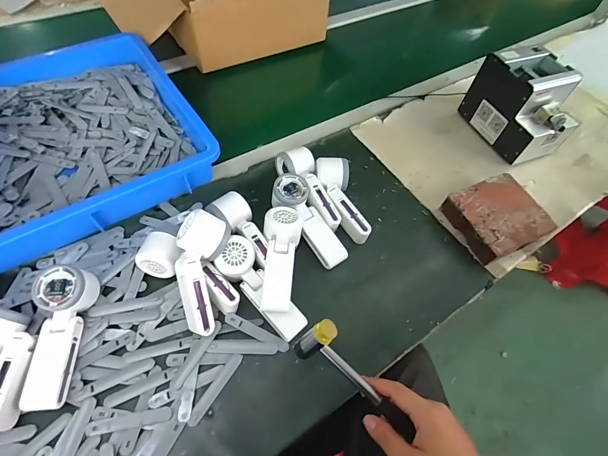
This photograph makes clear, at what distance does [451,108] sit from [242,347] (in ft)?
2.214

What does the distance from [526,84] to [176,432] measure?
2.514 ft

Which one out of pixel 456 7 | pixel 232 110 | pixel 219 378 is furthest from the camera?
pixel 456 7

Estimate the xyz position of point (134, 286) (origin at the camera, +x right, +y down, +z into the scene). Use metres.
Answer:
(-0.246, 0.085, 0.487)

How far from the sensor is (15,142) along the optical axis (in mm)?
547

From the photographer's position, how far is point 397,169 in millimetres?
658

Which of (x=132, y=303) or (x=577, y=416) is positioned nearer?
(x=132, y=303)

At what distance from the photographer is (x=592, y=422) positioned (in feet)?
3.458

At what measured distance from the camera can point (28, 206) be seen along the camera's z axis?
20.11 inches

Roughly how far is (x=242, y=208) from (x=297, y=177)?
0.350 ft

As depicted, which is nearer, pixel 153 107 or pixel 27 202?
pixel 27 202

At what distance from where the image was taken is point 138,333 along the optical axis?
45.6cm

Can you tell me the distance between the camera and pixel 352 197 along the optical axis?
61.0 centimetres

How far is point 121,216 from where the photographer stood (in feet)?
1.701

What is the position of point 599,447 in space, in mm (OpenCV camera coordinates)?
(899, 667, 1019)

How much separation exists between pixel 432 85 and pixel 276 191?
521mm

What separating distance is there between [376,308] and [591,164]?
0.580 m

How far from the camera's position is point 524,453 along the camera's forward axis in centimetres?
115.3

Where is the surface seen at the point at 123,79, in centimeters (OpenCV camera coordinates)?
(-34.5, -28.4, 64.0)

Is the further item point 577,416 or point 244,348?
point 577,416

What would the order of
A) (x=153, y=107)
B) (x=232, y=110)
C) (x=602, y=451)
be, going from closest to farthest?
1. (x=153, y=107)
2. (x=232, y=110)
3. (x=602, y=451)

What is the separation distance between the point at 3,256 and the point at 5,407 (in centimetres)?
18.4

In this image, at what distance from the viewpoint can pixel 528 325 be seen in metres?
1.314
